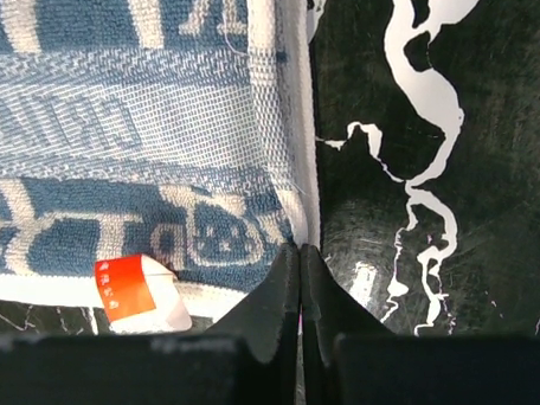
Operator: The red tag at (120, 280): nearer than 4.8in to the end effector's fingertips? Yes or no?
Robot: Yes
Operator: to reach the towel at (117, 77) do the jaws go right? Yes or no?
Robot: No
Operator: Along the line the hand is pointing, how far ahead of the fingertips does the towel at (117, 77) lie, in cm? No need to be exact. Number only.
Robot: 3
